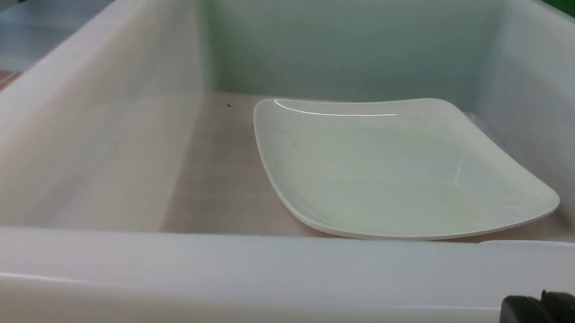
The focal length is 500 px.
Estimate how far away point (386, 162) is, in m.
0.498
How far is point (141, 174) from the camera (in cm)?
33.2
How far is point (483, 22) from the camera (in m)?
0.563
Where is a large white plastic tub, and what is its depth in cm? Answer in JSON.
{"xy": [136, 100], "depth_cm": 32.2}
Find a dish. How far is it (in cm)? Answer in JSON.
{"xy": [388, 169], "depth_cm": 48.5}
